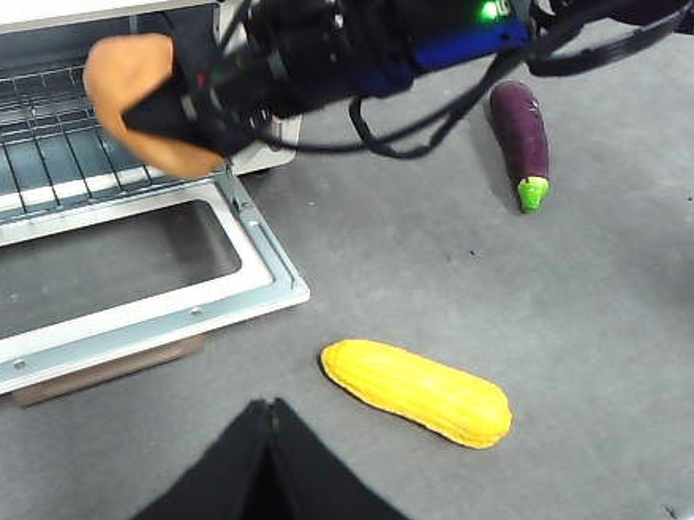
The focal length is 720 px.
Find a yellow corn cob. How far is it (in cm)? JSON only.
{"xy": [456, 403], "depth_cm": 48.0}
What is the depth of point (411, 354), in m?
0.51
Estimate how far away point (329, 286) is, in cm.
58.7
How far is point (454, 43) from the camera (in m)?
0.33
